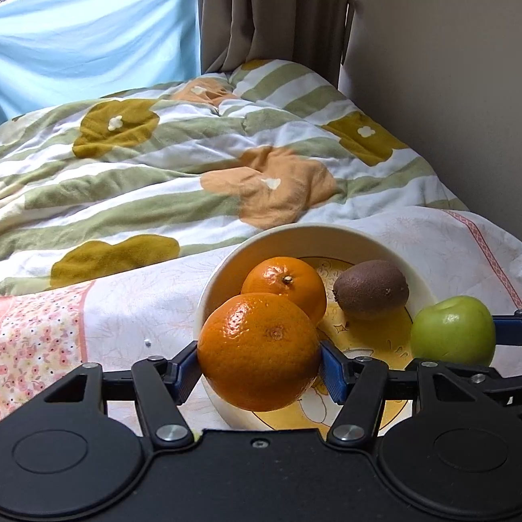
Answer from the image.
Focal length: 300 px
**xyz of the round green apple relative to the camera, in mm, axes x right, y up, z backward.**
(98, -26, -128)

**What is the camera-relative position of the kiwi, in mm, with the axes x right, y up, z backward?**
(83, -7, -215)

